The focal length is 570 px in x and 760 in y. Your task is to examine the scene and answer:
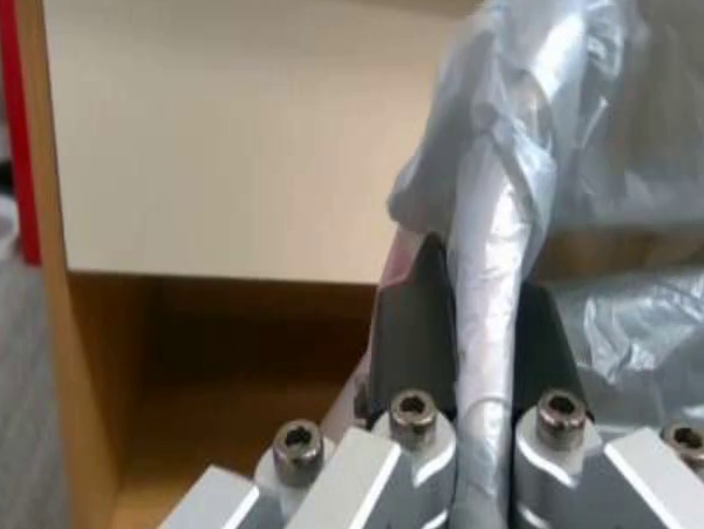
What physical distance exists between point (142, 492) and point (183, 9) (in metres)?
0.33

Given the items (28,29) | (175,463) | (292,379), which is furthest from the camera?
(292,379)

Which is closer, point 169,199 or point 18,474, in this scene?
point 169,199

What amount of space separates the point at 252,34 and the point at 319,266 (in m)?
0.11

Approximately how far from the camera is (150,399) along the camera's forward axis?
58.4cm

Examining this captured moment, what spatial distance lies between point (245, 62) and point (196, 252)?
9.0cm

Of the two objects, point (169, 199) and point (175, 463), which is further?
point (175, 463)

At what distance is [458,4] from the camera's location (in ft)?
1.00

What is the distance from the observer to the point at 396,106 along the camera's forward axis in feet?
1.06

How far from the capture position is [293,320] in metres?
0.71

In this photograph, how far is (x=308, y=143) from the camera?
326mm

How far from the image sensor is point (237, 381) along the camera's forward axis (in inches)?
24.40

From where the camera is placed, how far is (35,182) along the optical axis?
0.31 metres

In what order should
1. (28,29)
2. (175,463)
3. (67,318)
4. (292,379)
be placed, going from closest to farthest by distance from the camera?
(28,29) → (67,318) → (175,463) → (292,379)

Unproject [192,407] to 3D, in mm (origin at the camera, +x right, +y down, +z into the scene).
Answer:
(-156, 106, 583)

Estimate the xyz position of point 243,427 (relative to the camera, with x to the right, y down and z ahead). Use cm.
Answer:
(-10.5, 11.9, 57.2)

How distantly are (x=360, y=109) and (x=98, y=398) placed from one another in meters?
0.25

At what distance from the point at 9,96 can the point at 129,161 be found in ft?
1.89

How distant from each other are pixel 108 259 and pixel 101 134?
57 mm

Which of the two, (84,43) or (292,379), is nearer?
(84,43)

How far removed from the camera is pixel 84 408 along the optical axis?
38.6cm

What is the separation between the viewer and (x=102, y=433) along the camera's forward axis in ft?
1.43

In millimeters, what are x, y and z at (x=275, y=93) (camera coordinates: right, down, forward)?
(-40, -69, 313)
